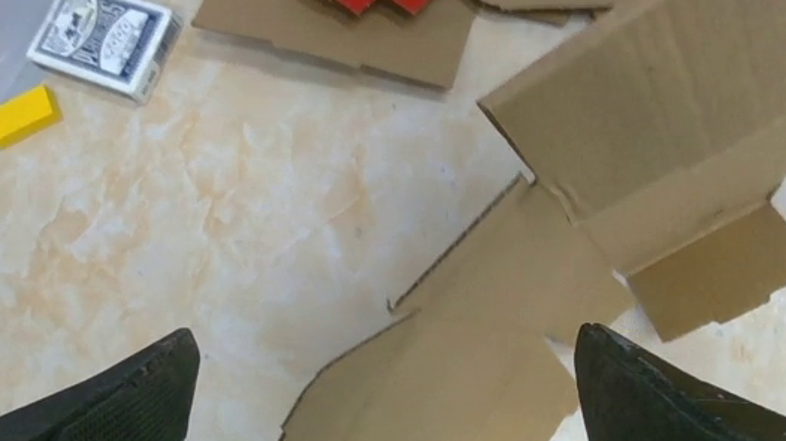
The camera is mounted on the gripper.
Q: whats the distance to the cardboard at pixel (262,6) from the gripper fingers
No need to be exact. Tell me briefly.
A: Around 339 mm, I'd say.
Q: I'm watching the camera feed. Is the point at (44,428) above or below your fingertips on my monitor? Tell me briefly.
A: In the photo, the point at (44,428) is below the fingertips.
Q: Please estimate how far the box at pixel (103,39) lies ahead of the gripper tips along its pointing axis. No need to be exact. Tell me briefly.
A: About 316 mm.
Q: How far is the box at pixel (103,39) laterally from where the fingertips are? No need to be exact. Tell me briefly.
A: Maybe 197 mm to the left.
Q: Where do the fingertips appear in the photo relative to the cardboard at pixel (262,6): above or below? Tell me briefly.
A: The fingertips appear below the cardboard at pixel (262,6) in the photo.
